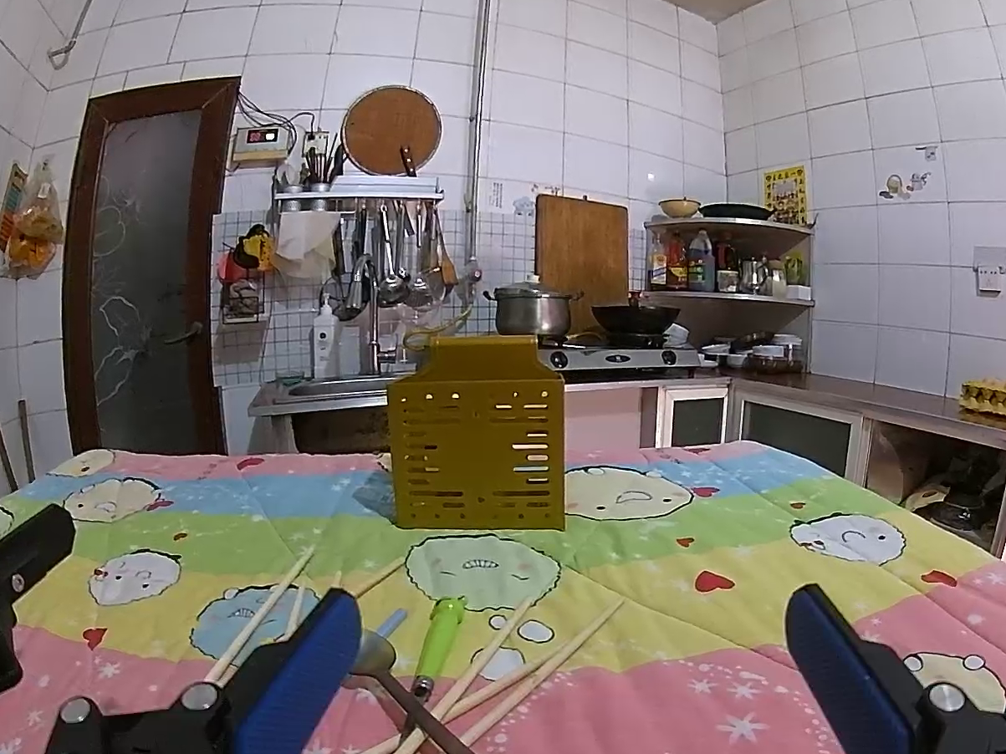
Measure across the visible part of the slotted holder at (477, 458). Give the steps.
Physical size ≈ 15.0 cm
Opposite edges: (388, 432), (564, 432)
Apparent size = 564 − 388 = 176 px
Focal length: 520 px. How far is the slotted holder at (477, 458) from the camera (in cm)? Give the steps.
Depth = focal length × physical size / apparent size = 520 × 15.0 / 176 = 44.3 cm
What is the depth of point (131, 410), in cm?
131.1
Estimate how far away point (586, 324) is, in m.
1.91
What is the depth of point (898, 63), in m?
1.34
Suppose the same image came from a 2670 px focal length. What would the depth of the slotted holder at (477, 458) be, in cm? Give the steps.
Depth = focal length × physical size / apparent size = 2670 × 15.0 / 176 = 227.6 cm
